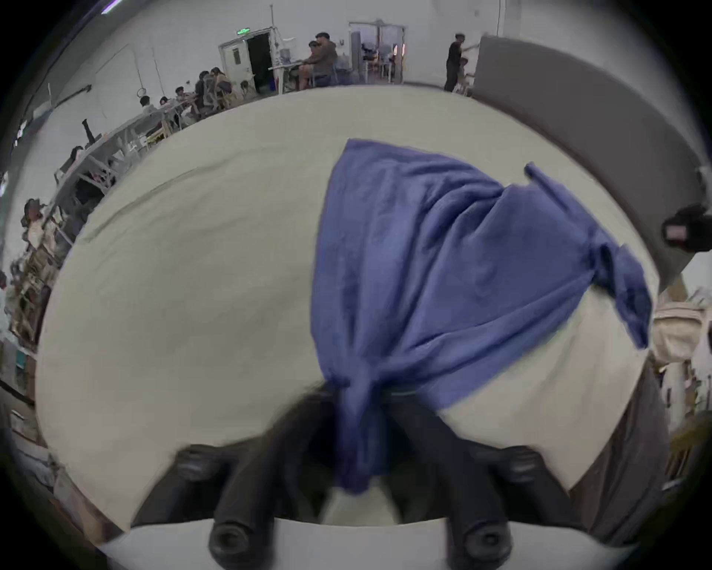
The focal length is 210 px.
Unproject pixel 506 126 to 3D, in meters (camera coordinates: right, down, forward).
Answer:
(0.546, -0.578, 0.492)

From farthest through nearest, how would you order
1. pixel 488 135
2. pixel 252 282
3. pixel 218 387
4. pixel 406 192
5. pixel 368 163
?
1. pixel 488 135
2. pixel 368 163
3. pixel 406 192
4. pixel 252 282
5. pixel 218 387

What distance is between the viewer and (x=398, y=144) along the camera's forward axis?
28.4cm

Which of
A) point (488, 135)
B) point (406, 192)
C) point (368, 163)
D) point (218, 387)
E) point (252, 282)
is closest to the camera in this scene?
point (218, 387)

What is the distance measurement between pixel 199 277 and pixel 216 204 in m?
0.11

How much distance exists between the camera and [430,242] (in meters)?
0.17

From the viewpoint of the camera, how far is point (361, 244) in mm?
169

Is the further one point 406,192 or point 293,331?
point 406,192

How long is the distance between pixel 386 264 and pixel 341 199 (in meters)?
0.09

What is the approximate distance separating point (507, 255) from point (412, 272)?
0.324 ft

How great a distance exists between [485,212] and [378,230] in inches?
4.59

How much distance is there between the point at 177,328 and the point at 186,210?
0.579 ft

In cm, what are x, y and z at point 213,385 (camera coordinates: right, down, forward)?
(-9.7, 6.8, 11.3)

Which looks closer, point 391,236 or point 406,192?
point 391,236

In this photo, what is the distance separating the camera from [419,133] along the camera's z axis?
322 millimetres

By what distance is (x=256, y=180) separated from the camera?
0.23m

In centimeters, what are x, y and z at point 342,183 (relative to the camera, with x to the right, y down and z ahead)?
(-1.5, -11.2, 21.4)

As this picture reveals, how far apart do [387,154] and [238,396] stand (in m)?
0.31

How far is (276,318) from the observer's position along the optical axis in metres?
0.14

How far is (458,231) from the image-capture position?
17.1cm

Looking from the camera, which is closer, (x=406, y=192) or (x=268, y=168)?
(x=406, y=192)

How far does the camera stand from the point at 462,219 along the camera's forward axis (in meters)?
0.17

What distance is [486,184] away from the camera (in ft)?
0.70
